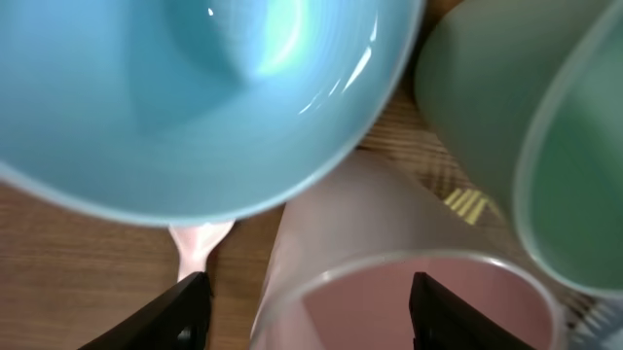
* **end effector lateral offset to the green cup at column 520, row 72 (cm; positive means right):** 4
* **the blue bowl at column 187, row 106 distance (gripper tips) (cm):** 7
